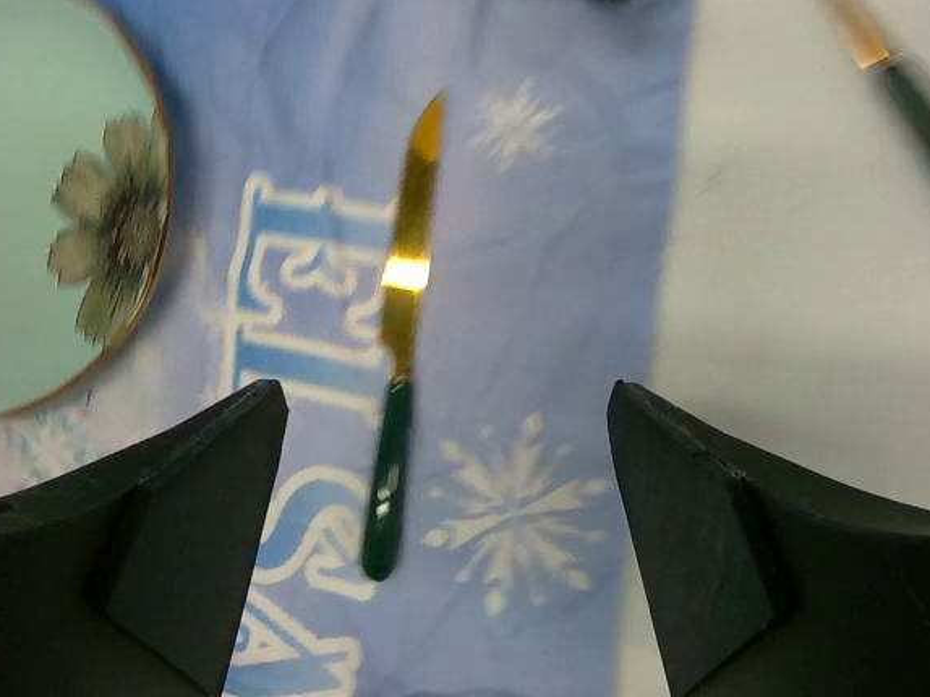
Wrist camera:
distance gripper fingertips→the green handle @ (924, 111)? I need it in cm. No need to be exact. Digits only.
21
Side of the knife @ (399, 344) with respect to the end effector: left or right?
left
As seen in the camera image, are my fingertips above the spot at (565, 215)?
no
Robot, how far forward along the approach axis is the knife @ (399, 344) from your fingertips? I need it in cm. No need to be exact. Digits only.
7
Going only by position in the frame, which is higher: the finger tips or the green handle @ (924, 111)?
the green handle @ (924, 111)
